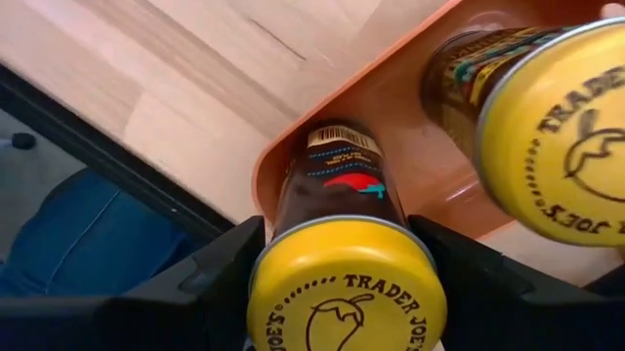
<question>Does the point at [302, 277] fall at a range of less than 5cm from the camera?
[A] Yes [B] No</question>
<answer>B</answer>
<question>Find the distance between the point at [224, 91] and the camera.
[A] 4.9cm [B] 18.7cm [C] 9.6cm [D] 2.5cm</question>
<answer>B</answer>
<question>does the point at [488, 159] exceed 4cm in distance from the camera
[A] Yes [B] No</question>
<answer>A</answer>
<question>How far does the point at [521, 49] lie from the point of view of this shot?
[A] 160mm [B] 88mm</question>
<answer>B</answer>
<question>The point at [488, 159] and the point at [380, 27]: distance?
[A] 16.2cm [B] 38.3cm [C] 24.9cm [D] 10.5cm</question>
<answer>D</answer>
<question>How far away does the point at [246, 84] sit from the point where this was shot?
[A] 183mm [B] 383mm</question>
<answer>A</answer>
